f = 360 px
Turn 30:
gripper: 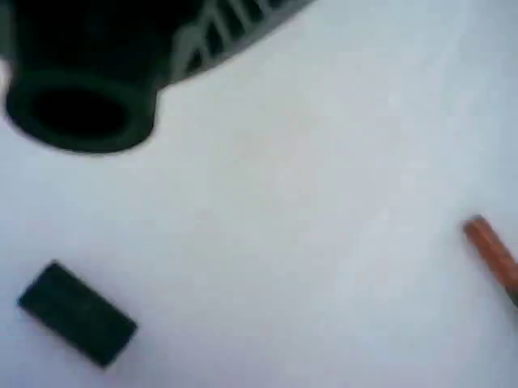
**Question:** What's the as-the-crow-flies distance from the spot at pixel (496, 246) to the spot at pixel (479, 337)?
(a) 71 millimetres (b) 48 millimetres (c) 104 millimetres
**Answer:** a

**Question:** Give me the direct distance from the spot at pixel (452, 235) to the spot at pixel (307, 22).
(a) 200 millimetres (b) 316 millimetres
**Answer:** a

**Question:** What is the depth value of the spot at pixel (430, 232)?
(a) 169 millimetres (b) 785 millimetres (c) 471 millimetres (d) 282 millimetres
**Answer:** d

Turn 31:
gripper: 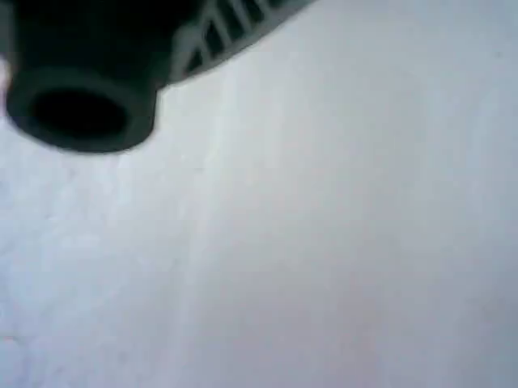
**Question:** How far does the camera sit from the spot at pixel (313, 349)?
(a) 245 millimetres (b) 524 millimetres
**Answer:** a

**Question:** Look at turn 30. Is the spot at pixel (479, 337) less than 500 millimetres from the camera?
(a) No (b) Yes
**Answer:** b

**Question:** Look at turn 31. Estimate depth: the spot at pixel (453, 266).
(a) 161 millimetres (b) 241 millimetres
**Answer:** b

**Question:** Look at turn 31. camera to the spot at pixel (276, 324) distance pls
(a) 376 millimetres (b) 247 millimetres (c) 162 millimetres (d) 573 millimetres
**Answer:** b

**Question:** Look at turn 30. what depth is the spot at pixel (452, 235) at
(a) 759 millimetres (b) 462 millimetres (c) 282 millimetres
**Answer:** c

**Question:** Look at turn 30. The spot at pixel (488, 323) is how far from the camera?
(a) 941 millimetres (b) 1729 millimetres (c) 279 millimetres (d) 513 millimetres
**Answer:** c

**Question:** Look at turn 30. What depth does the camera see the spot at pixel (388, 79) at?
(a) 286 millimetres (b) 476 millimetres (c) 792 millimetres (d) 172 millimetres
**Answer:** a

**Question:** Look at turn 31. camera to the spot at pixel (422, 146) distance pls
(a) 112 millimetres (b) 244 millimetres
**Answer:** b

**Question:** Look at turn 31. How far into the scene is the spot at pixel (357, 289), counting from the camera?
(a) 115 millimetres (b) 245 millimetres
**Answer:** b

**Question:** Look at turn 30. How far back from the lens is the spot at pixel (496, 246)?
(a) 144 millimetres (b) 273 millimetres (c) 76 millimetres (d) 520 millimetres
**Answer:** b

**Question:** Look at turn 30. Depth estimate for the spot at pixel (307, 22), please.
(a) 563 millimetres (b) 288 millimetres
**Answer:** b

